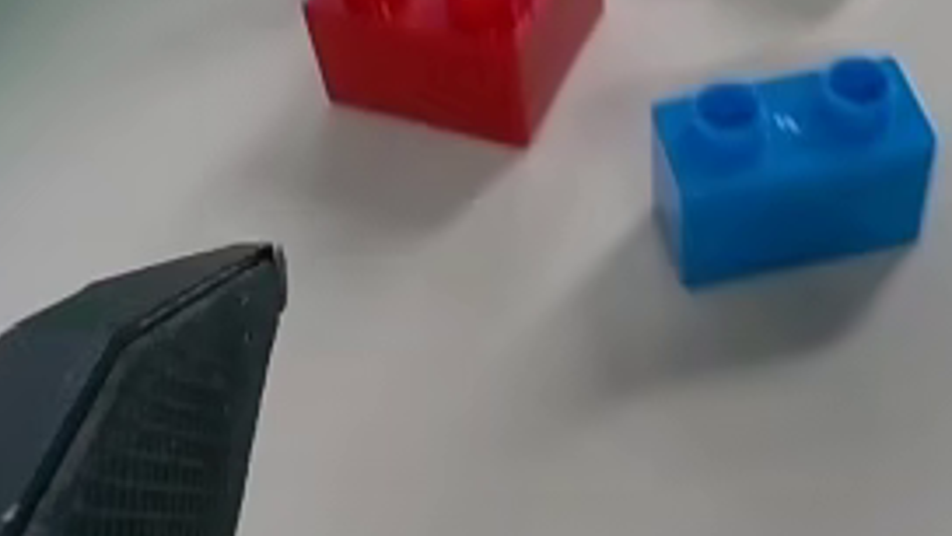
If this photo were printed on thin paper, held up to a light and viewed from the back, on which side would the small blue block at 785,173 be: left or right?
left
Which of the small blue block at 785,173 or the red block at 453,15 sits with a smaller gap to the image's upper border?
the red block
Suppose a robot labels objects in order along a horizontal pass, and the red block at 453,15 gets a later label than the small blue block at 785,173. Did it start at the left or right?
right
